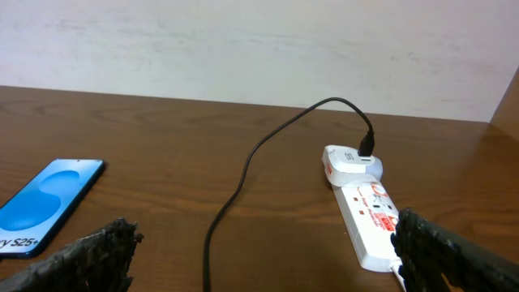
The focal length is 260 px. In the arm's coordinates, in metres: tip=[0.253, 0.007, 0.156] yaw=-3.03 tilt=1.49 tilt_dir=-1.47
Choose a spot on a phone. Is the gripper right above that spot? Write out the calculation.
Phone: pixel (36, 211)
Going straight down, the gripper lands: below the image
Error right in the image ~ -0.239 m
Error up in the image ~ 0.152 m
Image right, in the arm's axes = (cos(yaw), sin(yaw)) = (cos(-3.03), sin(-3.03)) = (-0.994, -0.111)
Image up, in the arm's axes = (-sin(yaw), cos(yaw)) = (0.111, -0.994)
Move = error right * image right + error up * image up = -0.239 * (-0.994, -0.111) + 0.152 * (0.111, -0.994) = (0.254, -0.125) m
New position = tip + move = (0.253, 0.007) + (0.254, -0.125) = (0.507, -0.118) m
Length of the move = sqrt(0.254**2 + (-0.125)**2) = 0.283 m
Lined up (within 0.02 m)? 0.283 >= 0.02, so no
